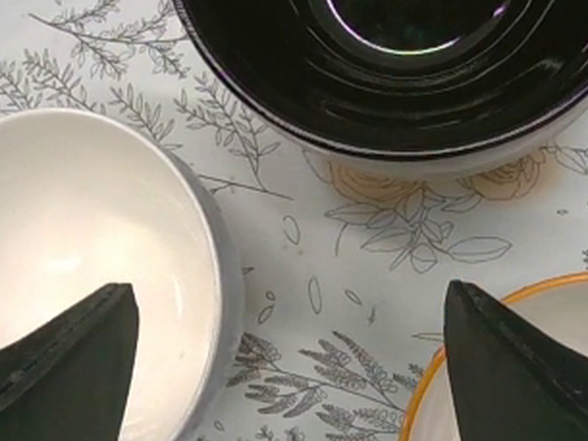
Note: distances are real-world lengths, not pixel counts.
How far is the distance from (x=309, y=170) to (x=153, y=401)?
9.7 centimetres

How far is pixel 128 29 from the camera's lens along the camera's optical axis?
29.8cm

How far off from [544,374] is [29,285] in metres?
0.22

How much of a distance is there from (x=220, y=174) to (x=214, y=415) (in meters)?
0.09

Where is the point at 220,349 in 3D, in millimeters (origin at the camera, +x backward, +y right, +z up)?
(-210, -20, -36)

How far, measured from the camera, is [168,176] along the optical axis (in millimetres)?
234

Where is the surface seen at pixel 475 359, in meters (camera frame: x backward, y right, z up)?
(-0.124, 0.030, -0.023)

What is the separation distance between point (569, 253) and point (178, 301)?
13.4cm

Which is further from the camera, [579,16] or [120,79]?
[120,79]

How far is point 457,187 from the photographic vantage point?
257 mm

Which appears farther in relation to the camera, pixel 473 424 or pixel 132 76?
pixel 132 76

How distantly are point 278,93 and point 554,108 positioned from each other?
60 mm

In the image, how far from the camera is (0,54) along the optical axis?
1.027 ft

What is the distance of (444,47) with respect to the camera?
0.660ft

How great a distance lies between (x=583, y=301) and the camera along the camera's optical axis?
7.82 inches

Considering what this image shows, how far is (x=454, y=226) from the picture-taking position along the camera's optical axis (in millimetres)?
257

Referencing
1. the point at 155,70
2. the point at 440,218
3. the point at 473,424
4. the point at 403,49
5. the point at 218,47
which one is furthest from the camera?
the point at 155,70

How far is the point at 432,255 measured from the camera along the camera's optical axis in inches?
10.14

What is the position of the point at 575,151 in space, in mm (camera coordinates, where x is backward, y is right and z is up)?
(-248, 93, 23)

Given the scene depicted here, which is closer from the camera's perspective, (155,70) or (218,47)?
(218,47)

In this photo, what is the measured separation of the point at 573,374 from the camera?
0.10m

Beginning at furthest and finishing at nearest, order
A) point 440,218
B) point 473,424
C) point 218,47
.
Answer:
point 440,218
point 218,47
point 473,424

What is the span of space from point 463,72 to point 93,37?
0.556ft
